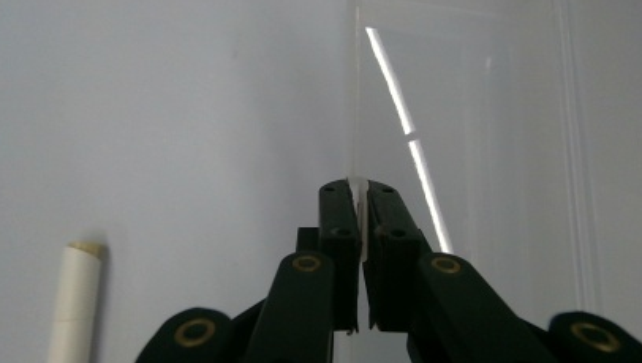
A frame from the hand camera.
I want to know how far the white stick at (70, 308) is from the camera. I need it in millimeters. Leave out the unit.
127
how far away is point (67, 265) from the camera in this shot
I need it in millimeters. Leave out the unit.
129
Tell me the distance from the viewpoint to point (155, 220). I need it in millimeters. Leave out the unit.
148
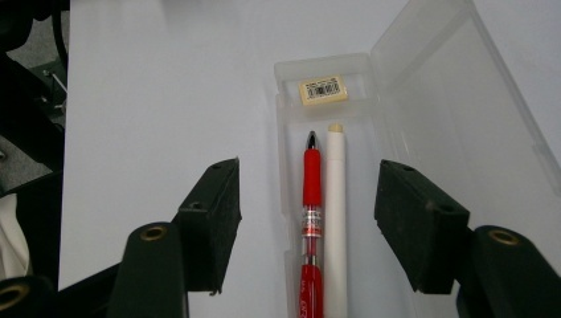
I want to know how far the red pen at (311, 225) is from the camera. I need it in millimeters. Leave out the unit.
171
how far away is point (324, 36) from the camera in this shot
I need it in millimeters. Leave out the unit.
251
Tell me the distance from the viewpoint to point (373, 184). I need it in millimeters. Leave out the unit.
190
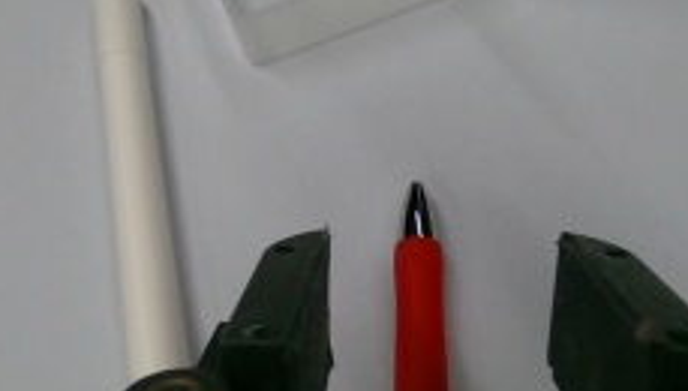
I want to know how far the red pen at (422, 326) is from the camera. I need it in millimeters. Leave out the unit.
146
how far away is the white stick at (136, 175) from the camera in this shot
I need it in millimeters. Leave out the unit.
169
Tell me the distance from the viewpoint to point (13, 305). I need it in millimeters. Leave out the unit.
165
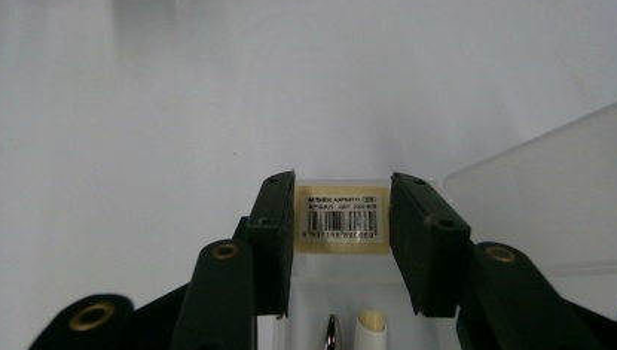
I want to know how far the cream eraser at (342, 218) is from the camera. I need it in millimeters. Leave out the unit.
94
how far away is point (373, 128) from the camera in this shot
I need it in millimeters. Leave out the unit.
176
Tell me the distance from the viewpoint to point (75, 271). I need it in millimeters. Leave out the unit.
154
